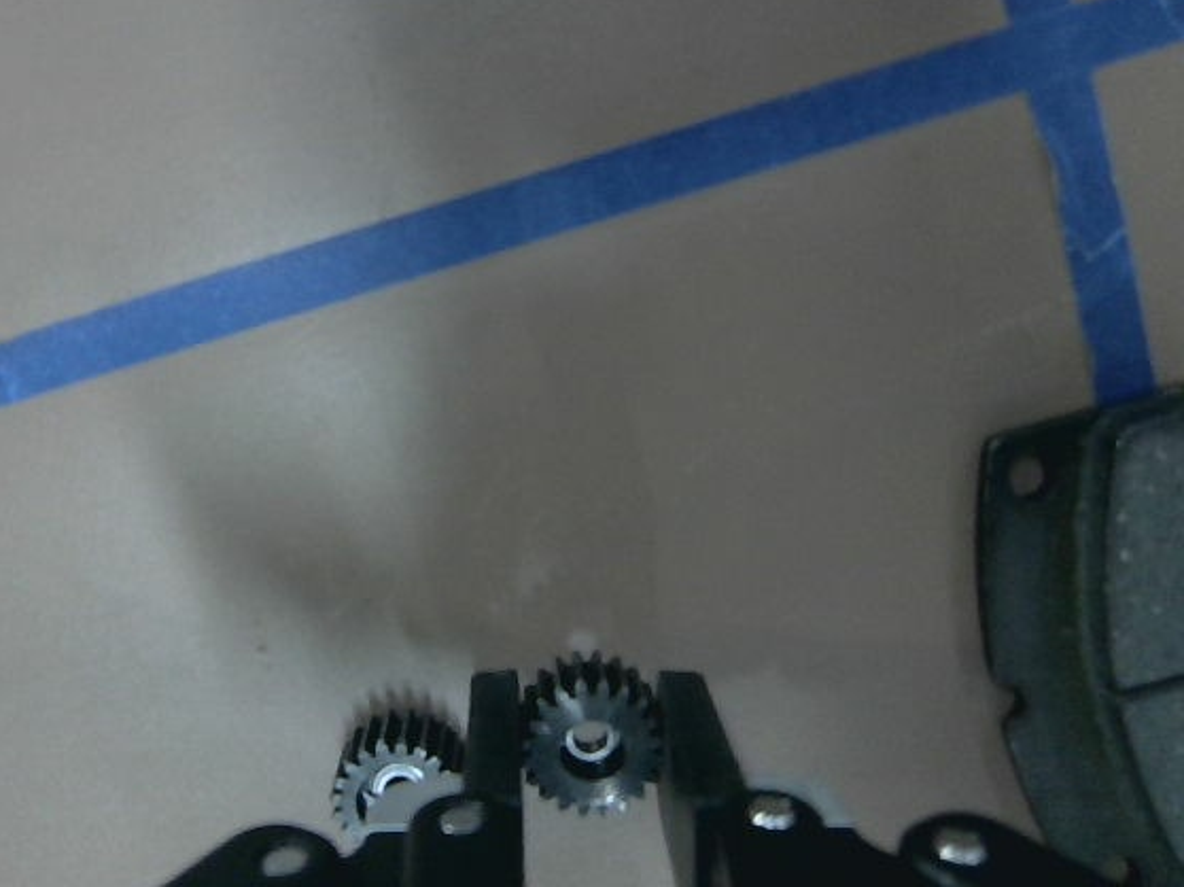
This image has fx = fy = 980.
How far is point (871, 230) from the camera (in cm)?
15.4
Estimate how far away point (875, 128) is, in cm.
15.2
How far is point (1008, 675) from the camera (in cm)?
16.2
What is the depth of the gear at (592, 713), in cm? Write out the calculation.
True size ≈ 2.2 cm
Edges: (592, 656), (592, 809)
Size in the image = 809 - 656 = 153 px
Distance from the camera = focal length · true size / size in the image = 980 · 2.2 / 153 = 14.1 cm
